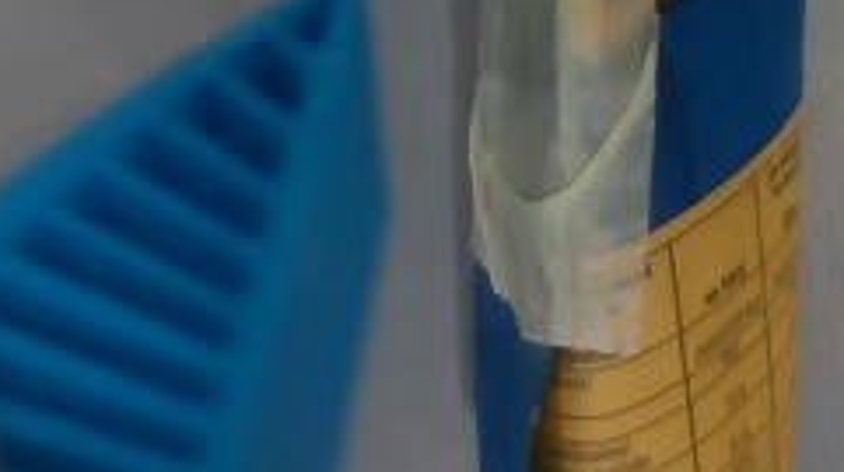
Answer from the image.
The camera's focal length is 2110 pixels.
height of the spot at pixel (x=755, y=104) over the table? It's 0.021 m up.
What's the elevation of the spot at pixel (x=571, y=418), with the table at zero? Its height is 0.035 m.
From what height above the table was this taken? The camera is at 0.206 m.
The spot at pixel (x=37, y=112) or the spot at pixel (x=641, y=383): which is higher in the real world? The spot at pixel (x=641, y=383) is higher.
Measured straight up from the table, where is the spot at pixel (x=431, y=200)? It's 0.000 m up.
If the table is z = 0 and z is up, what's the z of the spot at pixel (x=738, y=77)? It's 0.022 m up.
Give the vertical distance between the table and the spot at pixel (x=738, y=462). Its height is 0.026 m.
